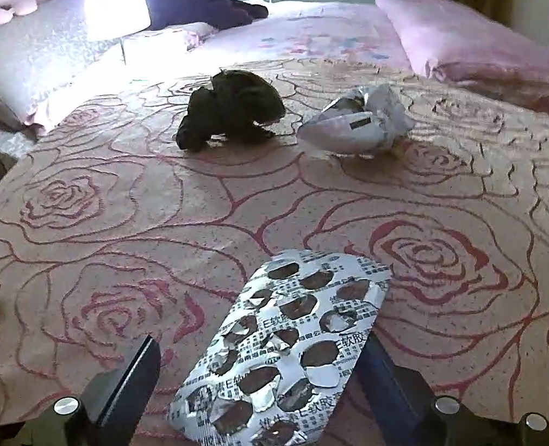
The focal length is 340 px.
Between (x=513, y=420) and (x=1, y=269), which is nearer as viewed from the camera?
(x=513, y=420)

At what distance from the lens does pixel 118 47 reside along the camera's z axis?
1.090 m

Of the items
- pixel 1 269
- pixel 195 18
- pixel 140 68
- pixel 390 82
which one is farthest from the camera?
pixel 195 18

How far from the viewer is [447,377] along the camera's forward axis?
108 millimetres

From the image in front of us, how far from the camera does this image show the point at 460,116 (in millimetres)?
264

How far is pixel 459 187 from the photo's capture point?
0.620 feet

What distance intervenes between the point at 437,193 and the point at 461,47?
0.644 m

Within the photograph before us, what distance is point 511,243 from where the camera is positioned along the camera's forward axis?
15.4 centimetres

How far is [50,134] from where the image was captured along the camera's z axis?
0.934 feet

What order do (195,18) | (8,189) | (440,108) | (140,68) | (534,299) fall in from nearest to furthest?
(534,299) < (8,189) < (440,108) < (140,68) < (195,18)

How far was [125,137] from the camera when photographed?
10.01 inches

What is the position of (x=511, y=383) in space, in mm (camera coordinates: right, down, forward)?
(100, 62, 101)

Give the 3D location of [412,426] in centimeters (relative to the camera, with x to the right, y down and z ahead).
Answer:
(3.4, 4.7, 6.5)

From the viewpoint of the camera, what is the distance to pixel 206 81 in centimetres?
33.4

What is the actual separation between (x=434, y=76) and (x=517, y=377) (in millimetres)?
651

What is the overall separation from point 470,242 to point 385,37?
1147mm

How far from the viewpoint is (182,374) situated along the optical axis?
0.379 feet

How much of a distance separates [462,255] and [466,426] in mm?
108

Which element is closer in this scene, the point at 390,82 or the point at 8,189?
the point at 8,189

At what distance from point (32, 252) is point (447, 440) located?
22.1cm

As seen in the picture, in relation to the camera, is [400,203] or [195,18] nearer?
[400,203]

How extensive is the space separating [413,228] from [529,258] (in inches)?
2.87

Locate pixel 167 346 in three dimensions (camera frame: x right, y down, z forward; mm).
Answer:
(-43, 49, 124)
